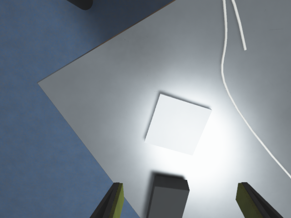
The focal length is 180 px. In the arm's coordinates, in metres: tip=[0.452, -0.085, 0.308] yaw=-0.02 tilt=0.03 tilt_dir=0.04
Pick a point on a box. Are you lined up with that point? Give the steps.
Box: pixel (168, 198)
Where the gripper would land: (163, 96)
Error right in the picture ≈ 0.009 m
Error up in the picture ≈ -0.193 m
Picture right, in the arm's axes = (cos(yaw), sin(yaw)) = (cos(-0.02), sin(-0.02)) = (1.000, -0.020)
Picture up, in the arm's axes = (-sin(yaw), cos(yaw)) = (0.020, 1.000)
Move = error right · picture right + error up · picture up = 0.009 · (1.000, -0.020) + (-0.193) · (0.020, 1.000) = (0.005, -0.193) m
New position = tip + move = (0.452, -0.085) + (0.005, -0.193) = (0.457, -0.278) m
Length of the move = √(0.005² + (-0.193)²) = 0.193 m
Lined up (within 0.02 m)? 0.193 ≥ 0.02, so no
